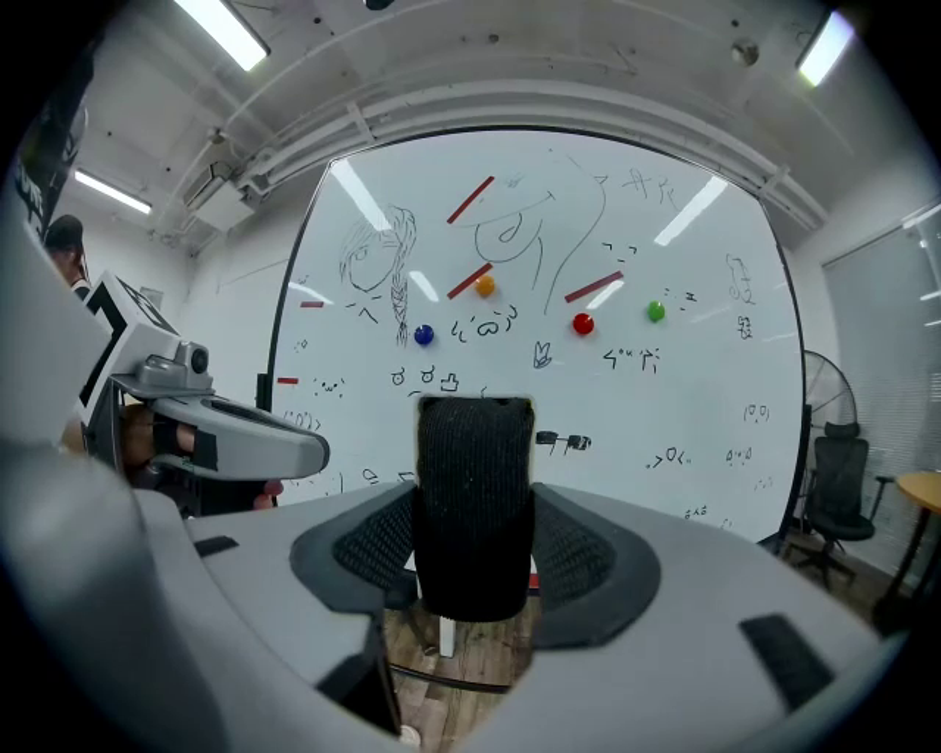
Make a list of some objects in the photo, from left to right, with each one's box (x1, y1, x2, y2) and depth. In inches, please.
1. ceiling light: [331, 159, 391, 232], 14.3 in
2. blue ball: [415, 325, 434, 346], 12.1 in
3. red ball: [572, 313, 594, 335], 11.1 in

